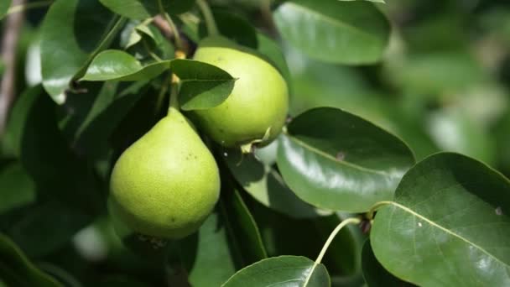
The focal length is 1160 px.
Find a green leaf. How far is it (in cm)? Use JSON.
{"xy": [341, 159], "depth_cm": 57.2}
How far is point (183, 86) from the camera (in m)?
0.537
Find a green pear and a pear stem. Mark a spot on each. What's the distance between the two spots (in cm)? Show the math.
Green pear: pixel (165, 180), depth: about 50.9 cm
Pear stem: pixel (174, 96), depth: about 55.0 cm
Gap in the image plane: about 3.8 cm
Depth gap = 55.0 - 50.9 = 4.1 cm
Distance = sqrt(gap in the image plane^2 + depth gap^2) = sqrt(3.8^2 + 4.1^2) = 5.6 cm
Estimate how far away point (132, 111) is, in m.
0.590
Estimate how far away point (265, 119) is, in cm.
52.9
